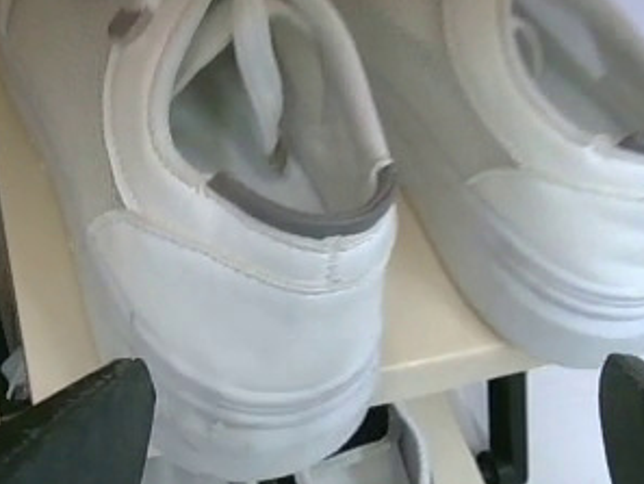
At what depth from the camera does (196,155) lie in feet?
0.668

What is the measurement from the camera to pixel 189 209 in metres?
0.172

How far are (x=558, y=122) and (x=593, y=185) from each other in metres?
0.019

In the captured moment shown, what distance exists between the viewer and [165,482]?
34.4 centimetres

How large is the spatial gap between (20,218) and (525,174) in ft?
0.473

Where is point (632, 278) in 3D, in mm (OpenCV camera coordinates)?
(87, 10, 232)

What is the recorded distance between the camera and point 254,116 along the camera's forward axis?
0.210 metres

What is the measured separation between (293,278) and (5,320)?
109 millimetres

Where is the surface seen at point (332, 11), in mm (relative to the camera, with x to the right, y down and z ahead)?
(3, -58, 216)

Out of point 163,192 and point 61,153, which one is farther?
point 61,153

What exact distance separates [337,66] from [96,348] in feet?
0.316

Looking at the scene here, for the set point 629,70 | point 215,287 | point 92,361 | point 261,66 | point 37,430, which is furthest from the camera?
point 629,70

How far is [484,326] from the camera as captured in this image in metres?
0.262

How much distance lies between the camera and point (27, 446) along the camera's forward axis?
4.05 inches

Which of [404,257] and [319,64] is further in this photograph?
[404,257]

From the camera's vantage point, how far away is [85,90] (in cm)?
21.5

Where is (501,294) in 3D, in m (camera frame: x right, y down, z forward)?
(0.054, 0.016, 0.250)

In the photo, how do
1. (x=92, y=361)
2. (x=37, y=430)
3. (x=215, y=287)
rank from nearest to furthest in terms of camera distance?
(x=37, y=430) → (x=215, y=287) → (x=92, y=361)

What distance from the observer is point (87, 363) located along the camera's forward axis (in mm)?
226

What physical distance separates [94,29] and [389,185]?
9.2 centimetres

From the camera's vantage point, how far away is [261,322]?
17.6 cm

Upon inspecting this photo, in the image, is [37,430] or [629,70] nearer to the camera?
[37,430]
